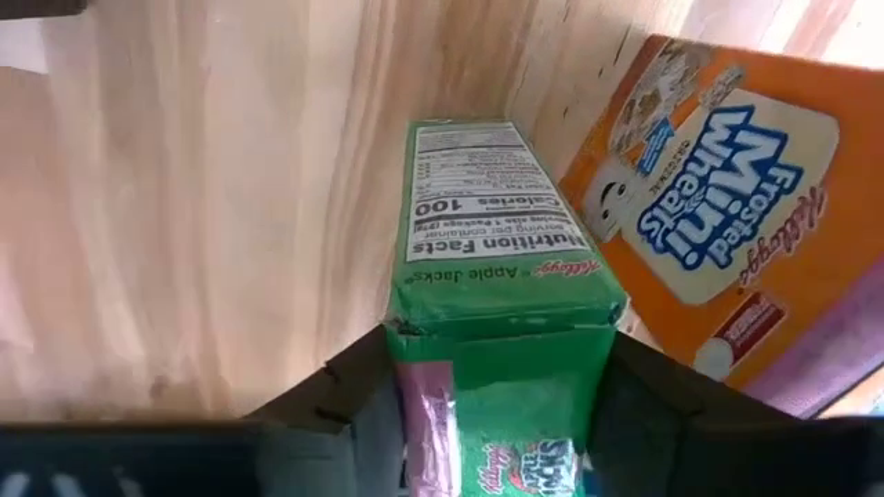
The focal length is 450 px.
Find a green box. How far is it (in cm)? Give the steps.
Pixel: (500, 289)
Endpoints: (390, 308), (623, 308)
Apparent size = 623 - 390 = 233 px
Actual size ≈ 3.8 cm
Distance = focal length · actual size / apparent size = 450 · 3.8 / 233 = 7.3 cm
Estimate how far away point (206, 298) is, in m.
0.210
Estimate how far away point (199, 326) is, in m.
0.217
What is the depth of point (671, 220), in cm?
12.5
